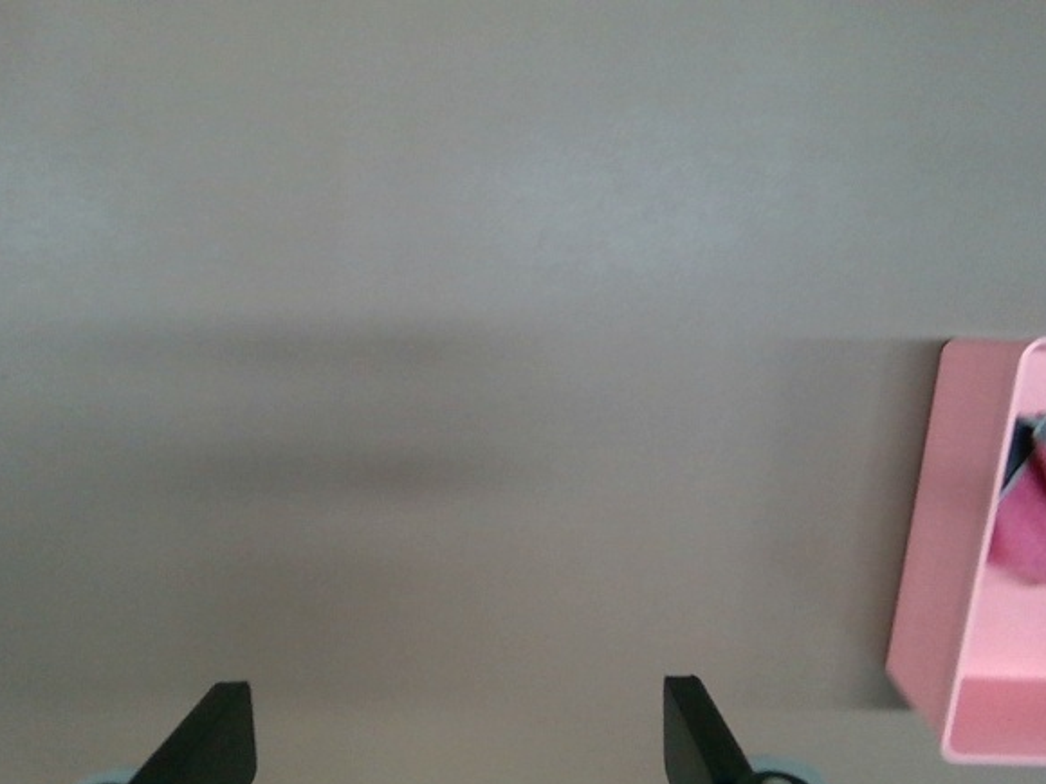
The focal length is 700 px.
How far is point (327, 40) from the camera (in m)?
0.503
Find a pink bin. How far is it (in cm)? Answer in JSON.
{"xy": [985, 644], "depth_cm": 60.7}
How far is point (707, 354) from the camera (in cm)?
55.7
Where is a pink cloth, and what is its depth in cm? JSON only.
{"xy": [1037, 514], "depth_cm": 55.2}
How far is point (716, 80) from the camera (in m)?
0.510
